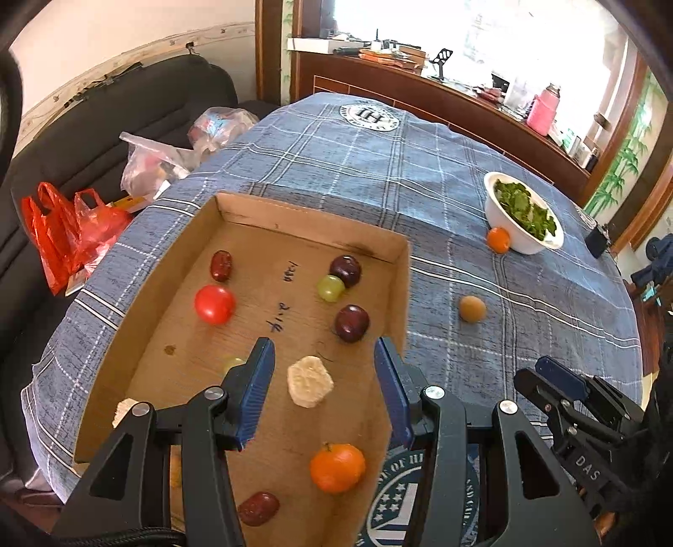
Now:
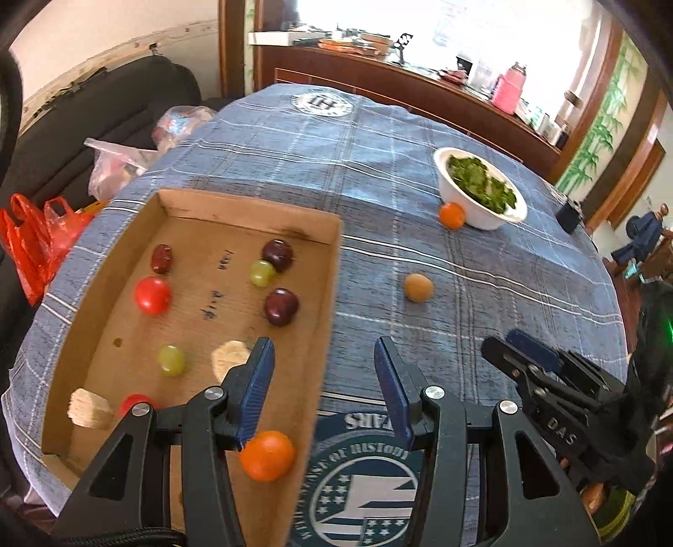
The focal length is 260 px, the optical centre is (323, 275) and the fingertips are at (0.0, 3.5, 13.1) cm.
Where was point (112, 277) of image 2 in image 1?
[166, 280]
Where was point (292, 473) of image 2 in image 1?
[361, 483]
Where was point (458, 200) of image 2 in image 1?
[505, 225]
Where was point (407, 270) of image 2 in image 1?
[461, 291]
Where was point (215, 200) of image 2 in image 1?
[278, 209]
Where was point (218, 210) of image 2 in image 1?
[280, 219]
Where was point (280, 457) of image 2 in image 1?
[355, 469]
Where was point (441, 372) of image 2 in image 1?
[489, 388]
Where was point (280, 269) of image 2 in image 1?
[348, 285]
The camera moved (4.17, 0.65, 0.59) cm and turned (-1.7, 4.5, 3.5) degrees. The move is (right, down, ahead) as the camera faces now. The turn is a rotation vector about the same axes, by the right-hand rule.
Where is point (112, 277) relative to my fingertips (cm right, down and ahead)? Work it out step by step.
Same point in image 1: (166, 280)
Lens distortion: too large to triangulate
Depth by eye ≈ 18.5 cm
Right of the camera ≈ -19.8 cm
Down from the camera ≈ 0.2 cm
From the fingertips = (right, down, depth) − fingertips = (-19.8, 0.2, 18.5) − (0.0, 3.5, 13.1) = (-19.8, -3.3, 5.4) cm
Between the fingers? no
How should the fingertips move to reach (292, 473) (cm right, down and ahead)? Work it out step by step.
Same point in image 1: (361, 483)
Lens distortion: too large to triangulate
Depth by eye ≈ 12.7 cm
Right of the camera ≈ -2.0 cm
Down from the camera ≈ 12.3 cm
From the fingertips = (right, down, depth) − fingertips = (-2.0, 12.3, 12.7) − (0.0, 3.5, 13.1) = (-2.0, 8.8, -0.4) cm
Between the fingers? no
